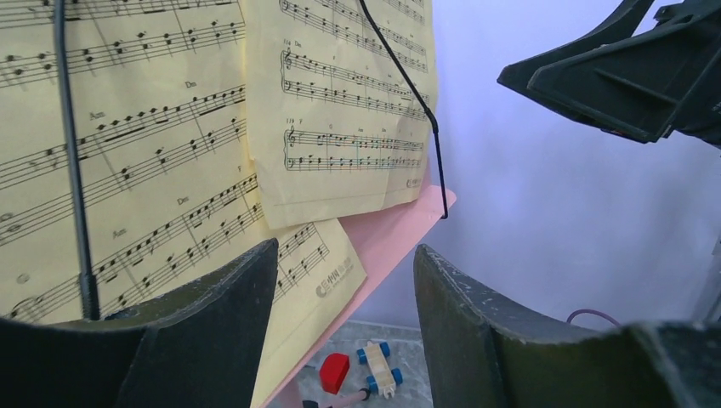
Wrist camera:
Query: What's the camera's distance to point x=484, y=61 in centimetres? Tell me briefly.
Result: About 57.1cm.
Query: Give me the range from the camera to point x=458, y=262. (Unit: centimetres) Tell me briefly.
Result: Roughly 72.6cm.
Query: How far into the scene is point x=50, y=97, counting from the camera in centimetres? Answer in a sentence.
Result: That's 11.6cm.
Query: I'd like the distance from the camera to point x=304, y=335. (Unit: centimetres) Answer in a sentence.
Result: It's roughly 19.3cm from the lens.
